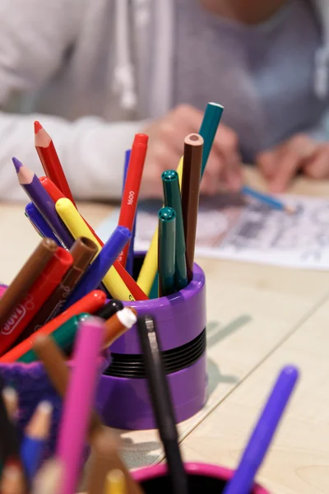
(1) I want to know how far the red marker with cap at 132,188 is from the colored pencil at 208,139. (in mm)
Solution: 57mm
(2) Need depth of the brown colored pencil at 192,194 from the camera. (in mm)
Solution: 585mm
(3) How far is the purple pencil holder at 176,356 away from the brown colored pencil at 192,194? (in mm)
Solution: 101mm
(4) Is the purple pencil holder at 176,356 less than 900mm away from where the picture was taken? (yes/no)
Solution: Yes
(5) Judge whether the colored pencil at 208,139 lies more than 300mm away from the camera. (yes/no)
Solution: Yes
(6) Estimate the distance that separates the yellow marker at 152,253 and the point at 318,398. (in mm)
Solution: 146mm
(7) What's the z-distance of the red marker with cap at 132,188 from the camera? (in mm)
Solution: 617mm
